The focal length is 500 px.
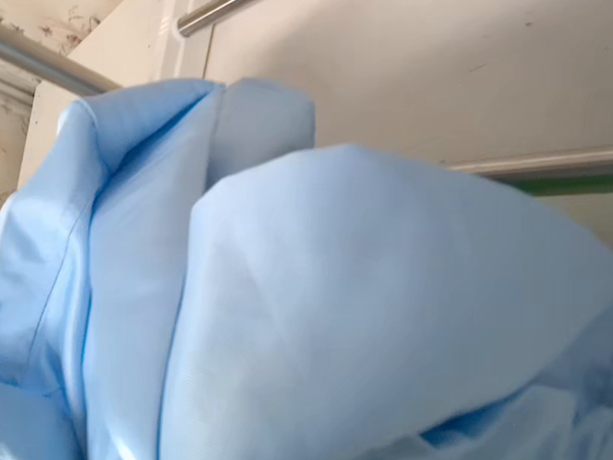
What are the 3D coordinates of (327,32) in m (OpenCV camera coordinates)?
(0.010, -0.127, 0.361)

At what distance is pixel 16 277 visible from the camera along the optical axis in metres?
0.158

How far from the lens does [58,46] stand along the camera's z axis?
0.745 meters

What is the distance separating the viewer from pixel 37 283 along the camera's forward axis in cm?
15.9

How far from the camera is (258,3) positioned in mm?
421

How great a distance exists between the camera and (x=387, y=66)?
32.2 cm

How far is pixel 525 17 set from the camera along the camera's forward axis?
27.9cm

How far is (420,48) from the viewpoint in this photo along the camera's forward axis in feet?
1.022

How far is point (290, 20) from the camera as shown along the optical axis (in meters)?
0.389

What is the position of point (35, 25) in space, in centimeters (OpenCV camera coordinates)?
(-42.0, -30.1, 70.2)

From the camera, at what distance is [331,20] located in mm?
361

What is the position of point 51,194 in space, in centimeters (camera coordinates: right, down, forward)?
(-8.2, -1.1, 14.8)
